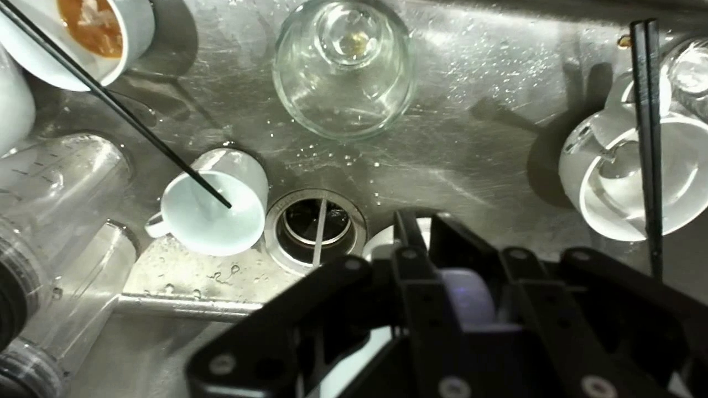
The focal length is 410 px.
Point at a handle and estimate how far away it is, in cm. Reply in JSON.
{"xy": [156, 225], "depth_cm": 36.6}
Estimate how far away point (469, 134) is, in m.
0.389
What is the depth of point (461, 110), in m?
0.377
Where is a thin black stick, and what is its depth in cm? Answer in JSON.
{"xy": [170, 155], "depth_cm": 31.9}
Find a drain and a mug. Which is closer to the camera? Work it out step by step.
Drain: pixel (296, 223), depth ≈ 46.6 cm
Mug: pixel (217, 231), depth ≈ 36.5 cm
Comparison: 36.5 < 46.6
Closer to the camera: mug
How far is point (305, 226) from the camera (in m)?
0.470
